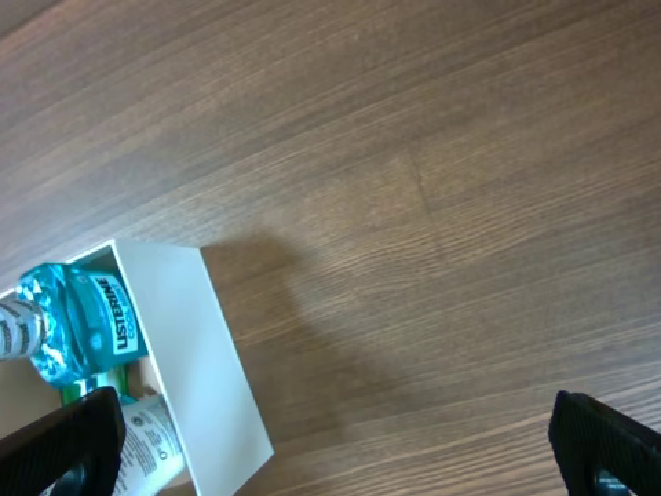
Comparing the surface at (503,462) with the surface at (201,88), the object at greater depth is the surface at (201,88).
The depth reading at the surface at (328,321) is 14.2 in.
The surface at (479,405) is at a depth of 12.8 in.
